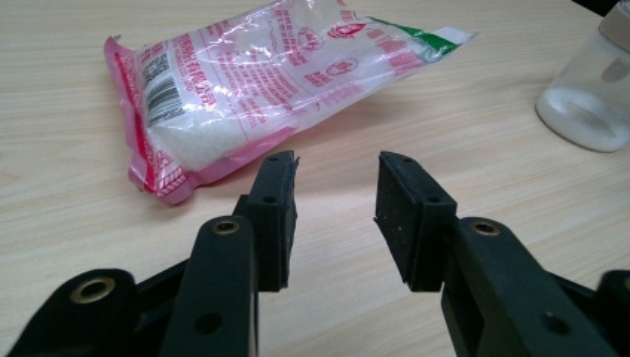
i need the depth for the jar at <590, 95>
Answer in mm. Around 256 mm.
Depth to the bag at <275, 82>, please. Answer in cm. Around 19.7 cm.
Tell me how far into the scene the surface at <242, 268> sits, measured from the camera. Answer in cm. Around 6.1 cm.
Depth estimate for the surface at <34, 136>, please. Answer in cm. Around 19.6 cm.
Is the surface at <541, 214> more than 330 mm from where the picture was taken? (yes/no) No.
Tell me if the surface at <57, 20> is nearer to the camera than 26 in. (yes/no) Yes.
